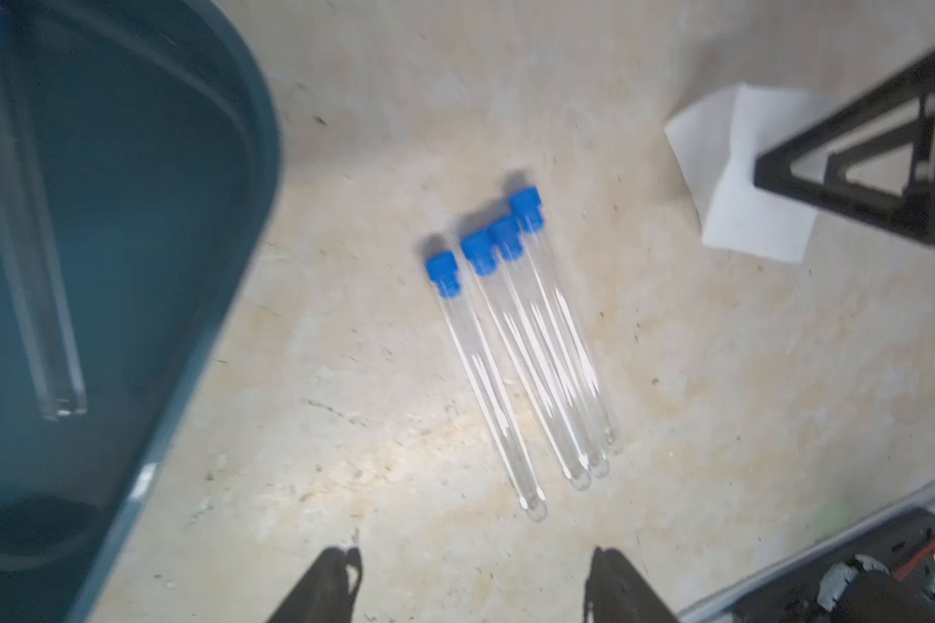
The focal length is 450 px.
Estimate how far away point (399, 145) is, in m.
0.22
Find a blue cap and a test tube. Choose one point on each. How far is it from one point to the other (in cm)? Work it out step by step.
Blue cap: at (525, 203), depth ≈ 23.0 cm
Test tube: at (440, 266), depth ≈ 22.4 cm
Difference in the image plane ≈ 5.3 cm
Depth difference = 23.0 − 22.4 = 0.6 cm
Distance = √(difference in the image plane² + depth difference²) = √(5.3² + 0.6²) = 5.3 cm
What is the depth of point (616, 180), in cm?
25.2
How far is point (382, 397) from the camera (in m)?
0.23
